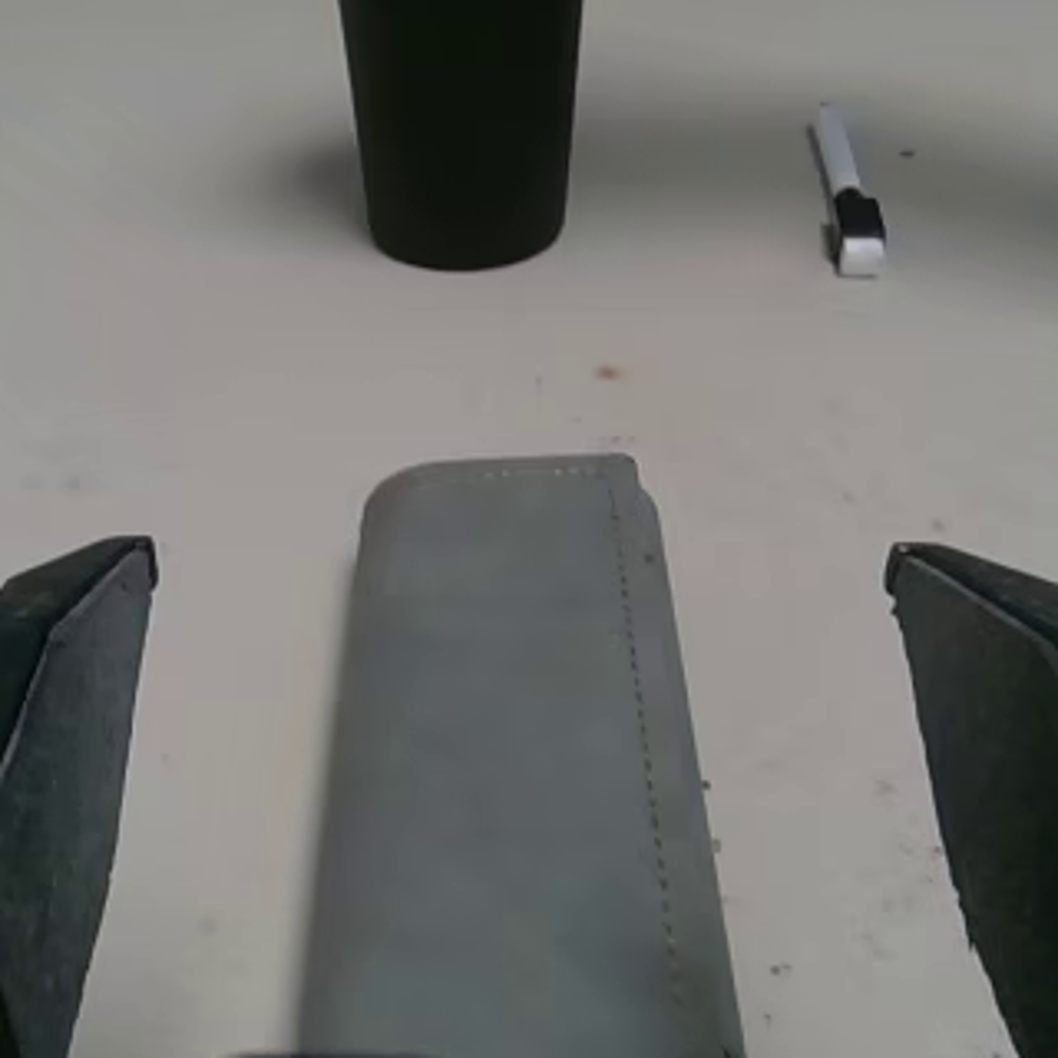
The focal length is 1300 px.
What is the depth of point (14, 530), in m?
0.293
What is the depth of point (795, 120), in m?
0.455
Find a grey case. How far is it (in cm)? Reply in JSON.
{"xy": [517, 930], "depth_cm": 17.3}
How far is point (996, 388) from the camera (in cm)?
31.5
